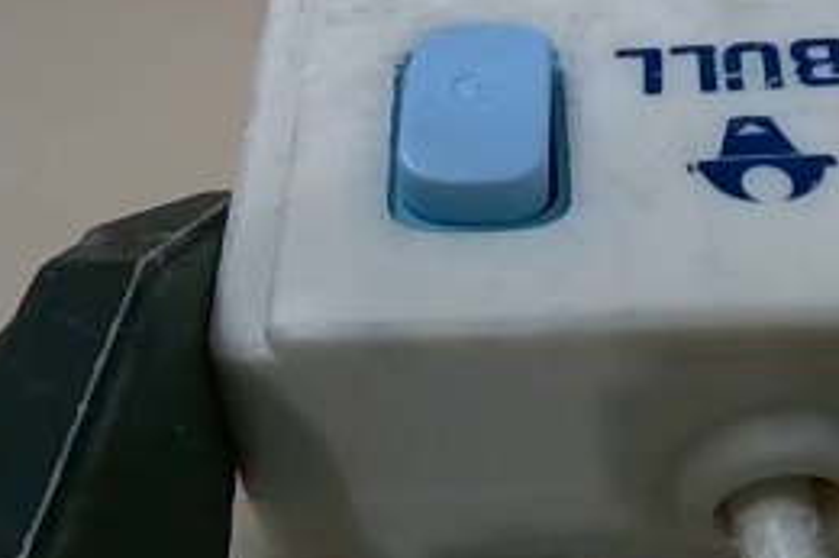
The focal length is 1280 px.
the blue switch observed depth (cm): 8.4
grip width for the blue switch (cm): 1.1
